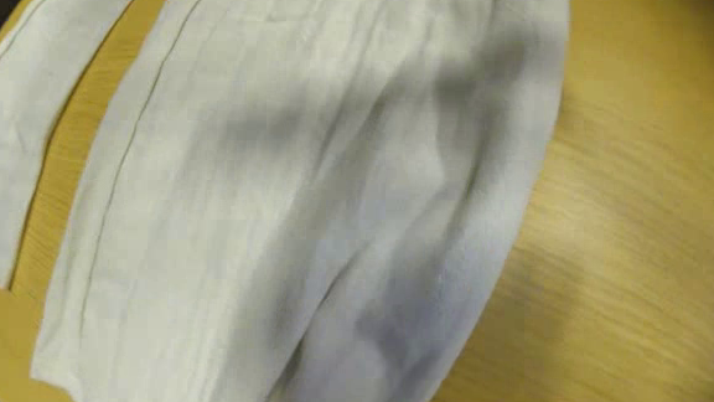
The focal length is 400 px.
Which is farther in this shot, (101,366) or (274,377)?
(101,366)

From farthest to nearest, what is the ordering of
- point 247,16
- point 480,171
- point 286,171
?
point 247,16 > point 286,171 > point 480,171

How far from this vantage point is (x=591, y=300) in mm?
102

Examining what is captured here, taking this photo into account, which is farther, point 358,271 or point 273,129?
point 273,129

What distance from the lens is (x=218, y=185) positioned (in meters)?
0.142

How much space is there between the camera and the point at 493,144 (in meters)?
0.113

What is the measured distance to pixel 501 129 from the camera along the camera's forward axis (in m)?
0.113

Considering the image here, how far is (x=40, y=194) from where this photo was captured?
0.645 feet

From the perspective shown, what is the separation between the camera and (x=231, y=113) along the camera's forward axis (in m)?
0.147

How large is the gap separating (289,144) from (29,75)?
0.880 feet

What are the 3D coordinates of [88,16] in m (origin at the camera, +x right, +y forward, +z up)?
(-0.177, 0.217, 0.174)

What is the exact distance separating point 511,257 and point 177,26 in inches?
7.37

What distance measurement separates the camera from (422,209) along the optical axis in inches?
4.58

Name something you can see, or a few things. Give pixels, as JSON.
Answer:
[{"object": "wooden table", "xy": [650, 277]}]

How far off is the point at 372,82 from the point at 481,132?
4.1 centimetres

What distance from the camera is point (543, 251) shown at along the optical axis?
110 mm

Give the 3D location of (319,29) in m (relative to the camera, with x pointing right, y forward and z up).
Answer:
(-0.010, 0.145, 0.078)

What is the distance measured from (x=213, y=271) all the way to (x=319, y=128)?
6.9 cm
